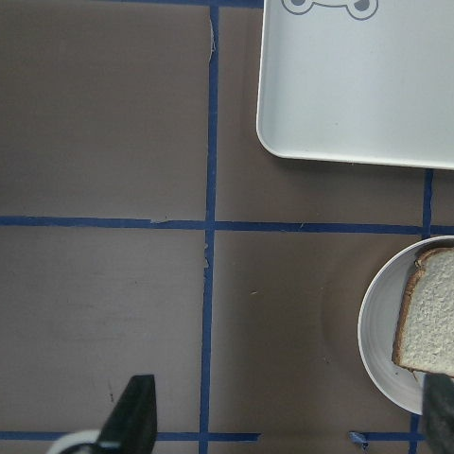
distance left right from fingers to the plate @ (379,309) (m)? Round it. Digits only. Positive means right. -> 0.12
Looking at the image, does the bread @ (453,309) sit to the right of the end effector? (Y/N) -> Y
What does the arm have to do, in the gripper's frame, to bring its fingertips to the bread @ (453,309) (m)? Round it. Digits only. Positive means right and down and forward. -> [0.20, 0.06, 0.29]
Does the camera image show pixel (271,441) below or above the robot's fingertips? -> below
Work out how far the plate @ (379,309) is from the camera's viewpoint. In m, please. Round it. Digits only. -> 0.46
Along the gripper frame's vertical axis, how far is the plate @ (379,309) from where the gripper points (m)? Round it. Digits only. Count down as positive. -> 0.06
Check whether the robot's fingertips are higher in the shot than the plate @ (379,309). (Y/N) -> N
